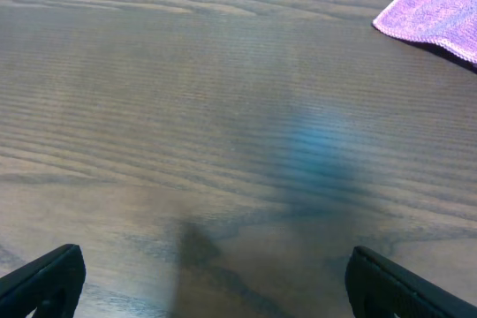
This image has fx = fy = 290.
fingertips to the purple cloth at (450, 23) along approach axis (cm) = 19.4
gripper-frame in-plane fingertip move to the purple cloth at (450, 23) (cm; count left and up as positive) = [-20.0, 6.9]
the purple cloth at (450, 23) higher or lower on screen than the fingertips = higher
